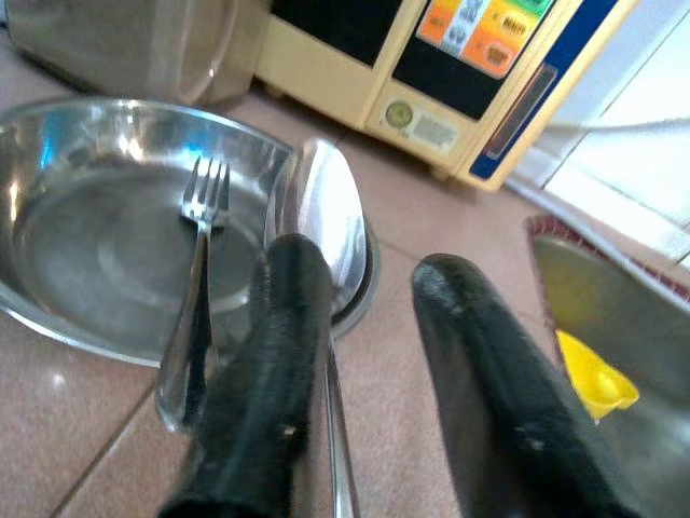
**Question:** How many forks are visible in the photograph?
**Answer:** One fork

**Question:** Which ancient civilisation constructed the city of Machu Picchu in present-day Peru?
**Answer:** Machu Picchu was constructed by the Inca civilisation.

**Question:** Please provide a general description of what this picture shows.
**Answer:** The picture shows two dark gripper fingers above a tiled surface, with a spoon and a fork resting at a shallow metal bowl, a cream-coloured appliance behind them, and a metal basin containing a yellow object on the right.

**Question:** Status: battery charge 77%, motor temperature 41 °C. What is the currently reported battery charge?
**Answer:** 77%

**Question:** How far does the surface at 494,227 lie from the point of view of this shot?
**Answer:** 356 mm

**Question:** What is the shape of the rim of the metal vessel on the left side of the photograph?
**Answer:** The rim of the metal vessel is round.

